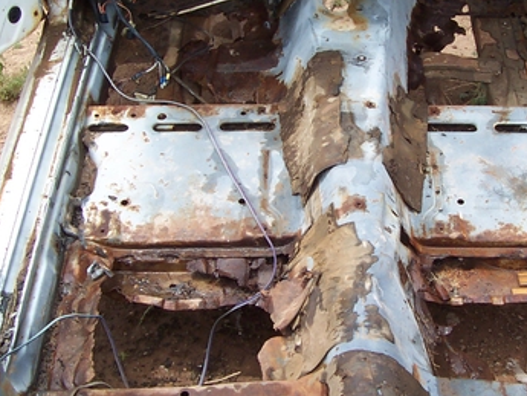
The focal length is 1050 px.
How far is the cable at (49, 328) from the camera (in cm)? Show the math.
Opposite edges: (0, 357), (129, 384)
Real size ≈ 24.3 cm
Apparent size = √((129 - 0)² + (384 - 357)²) = 132 px
Distance = focal length × real size / apparent size = 1050 × 24.3 / 132 = 193.3 cm
